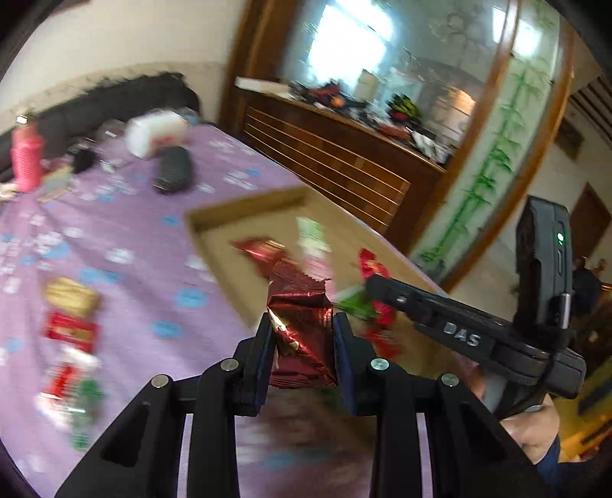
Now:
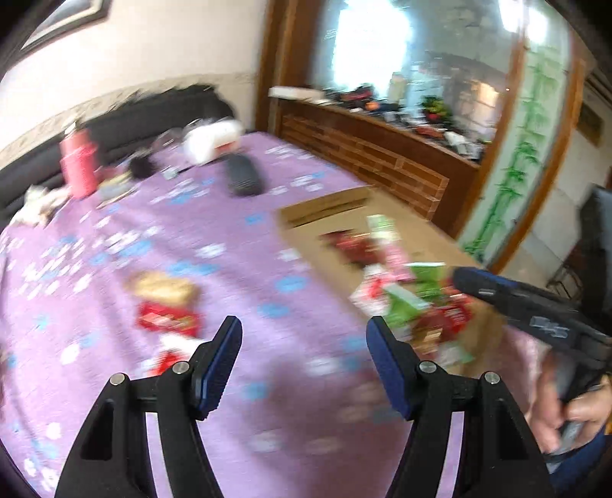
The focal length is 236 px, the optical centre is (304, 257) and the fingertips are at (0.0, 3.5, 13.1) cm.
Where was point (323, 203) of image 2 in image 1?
[247, 204]
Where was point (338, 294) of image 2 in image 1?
[240, 313]
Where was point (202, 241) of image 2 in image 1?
[117, 245]
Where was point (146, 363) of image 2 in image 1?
[48, 376]
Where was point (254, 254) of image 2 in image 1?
[163, 262]
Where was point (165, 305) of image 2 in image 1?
[69, 314]
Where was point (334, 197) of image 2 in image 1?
[262, 197]
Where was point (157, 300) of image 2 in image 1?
[64, 309]
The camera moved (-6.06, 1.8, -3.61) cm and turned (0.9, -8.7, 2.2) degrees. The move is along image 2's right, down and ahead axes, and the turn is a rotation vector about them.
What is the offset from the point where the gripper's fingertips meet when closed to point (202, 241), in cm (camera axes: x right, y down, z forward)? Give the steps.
Same point in image 1: (117, 245)
Lens distortion: too large to triangulate
Depth by eye ≈ 28.9 cm
Right of the camera ≈ -13.4 cm
Down from the camera ≈ -2.1 cm
From the fingertips = (right, down, depth) - fingertips = (-13.4, -2.1, 28.9) - (0.0, 3.5, 13.1) = (-13.4, -5.6, 15.8) cm
Between the fingers? no
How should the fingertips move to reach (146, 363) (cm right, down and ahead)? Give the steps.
Same point in image 1: (48, 376)
Lens distortion: too large to triangulate
Depth by eye ≈ 16.4 cm
Right of the camera ≈ -14.5 cm
Down from the camera ≈ 9.7 cm
From the fingertips = (right, down, depth) - fingertips = (-14.5, 9.7, 16.4) - (0.0, 3.5, 13.1) = (-14.5, 6.2, 3.3) cm
Between the fingers? no
